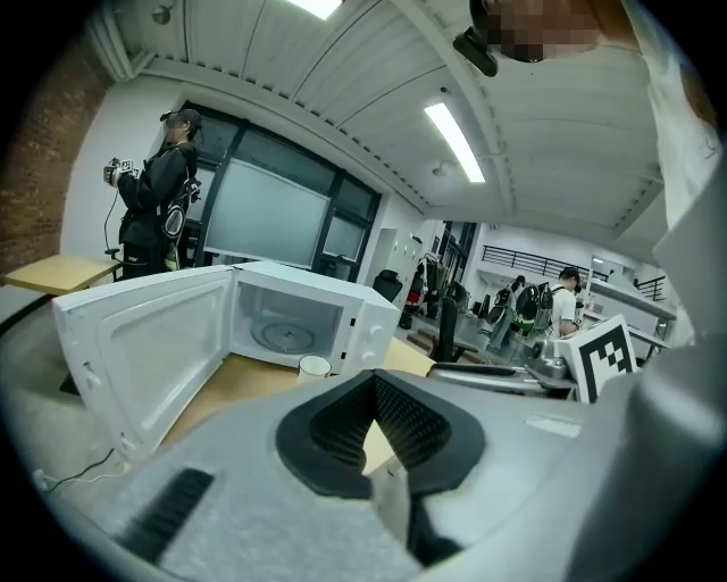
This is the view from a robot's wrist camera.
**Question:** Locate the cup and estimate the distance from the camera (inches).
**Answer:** (315, 367), 14.4 inches

